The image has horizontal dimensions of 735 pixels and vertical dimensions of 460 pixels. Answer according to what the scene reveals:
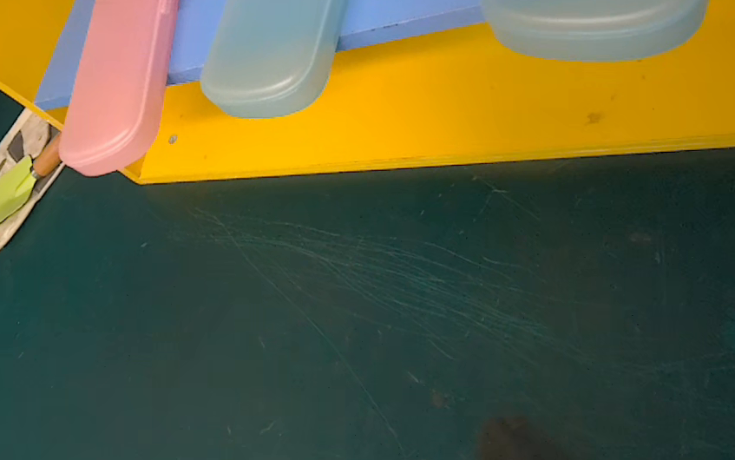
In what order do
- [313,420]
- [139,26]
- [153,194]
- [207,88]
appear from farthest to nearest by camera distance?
[153,194], [313,420], [139,26], [207,88]

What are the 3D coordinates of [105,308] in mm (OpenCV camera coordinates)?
(-233, 67, 498)

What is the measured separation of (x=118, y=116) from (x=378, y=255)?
0.196m

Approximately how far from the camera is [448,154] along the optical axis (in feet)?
1.382

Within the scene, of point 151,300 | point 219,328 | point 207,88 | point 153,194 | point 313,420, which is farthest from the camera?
point 153,194

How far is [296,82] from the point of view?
0.289m

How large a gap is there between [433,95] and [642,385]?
202 millimetres

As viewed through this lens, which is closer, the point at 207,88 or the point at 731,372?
the point at 207,88

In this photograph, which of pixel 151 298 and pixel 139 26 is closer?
pixel 139 26

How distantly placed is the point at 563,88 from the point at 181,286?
1.010ft

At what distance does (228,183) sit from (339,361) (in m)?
0.177

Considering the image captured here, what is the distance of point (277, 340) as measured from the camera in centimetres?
42.4

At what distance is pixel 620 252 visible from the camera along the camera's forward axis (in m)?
0.371

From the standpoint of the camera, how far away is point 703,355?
0.342m

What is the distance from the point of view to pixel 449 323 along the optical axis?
0.388m

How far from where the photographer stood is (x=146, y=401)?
17.48 inches

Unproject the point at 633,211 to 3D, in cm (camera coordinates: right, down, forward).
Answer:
(13.9, -1.4, 37.6)

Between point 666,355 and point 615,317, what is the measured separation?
0.082ft

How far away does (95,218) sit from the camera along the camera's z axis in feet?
1.812

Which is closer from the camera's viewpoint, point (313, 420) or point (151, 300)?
point (313, 420)

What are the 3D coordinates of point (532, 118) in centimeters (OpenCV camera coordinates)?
(9.9, -6.9, 40.7)

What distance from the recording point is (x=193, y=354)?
17.49 inches

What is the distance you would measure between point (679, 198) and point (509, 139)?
0.295 feet
